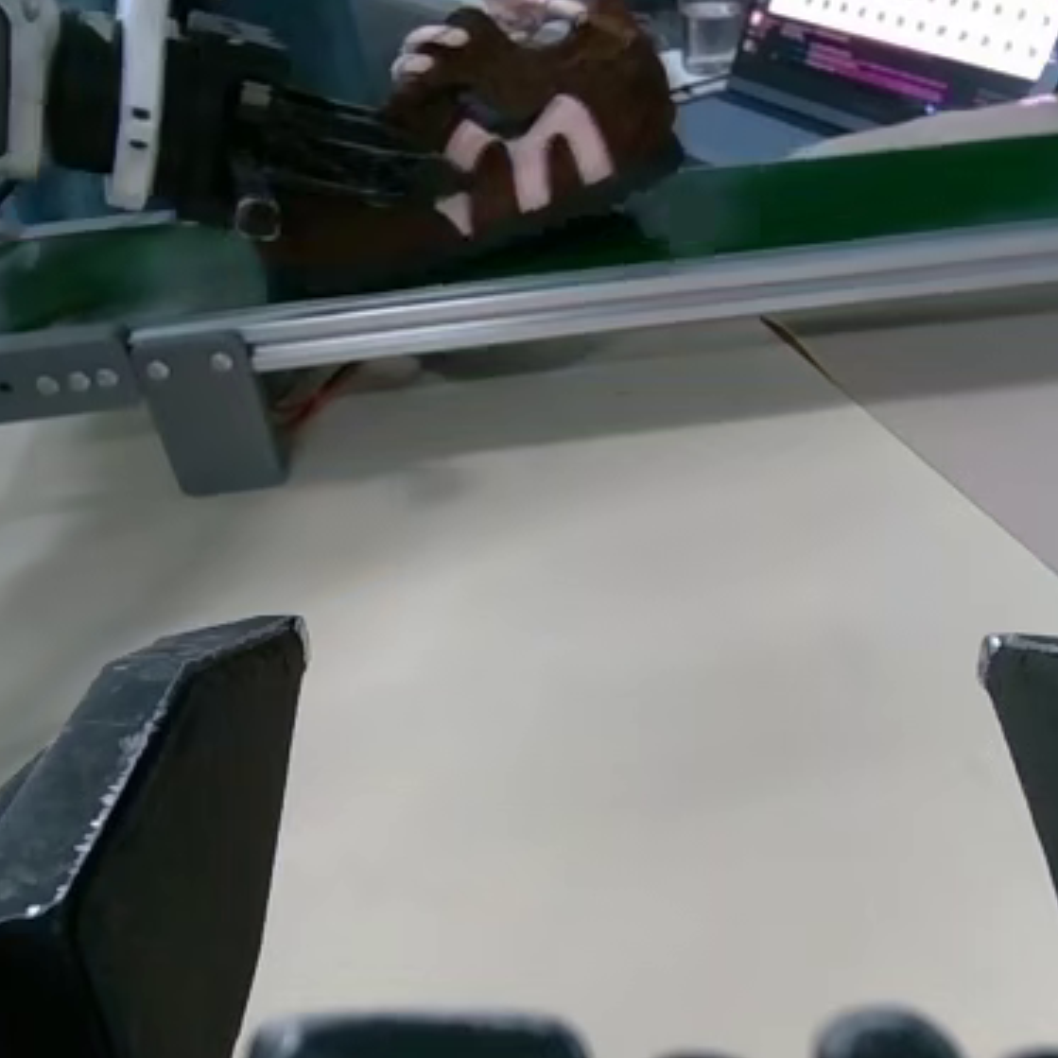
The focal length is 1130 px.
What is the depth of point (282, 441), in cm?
43.6
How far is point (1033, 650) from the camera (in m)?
0.095
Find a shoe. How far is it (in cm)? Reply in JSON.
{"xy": [557, 129], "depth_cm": 39.5}
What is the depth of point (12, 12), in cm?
33.9
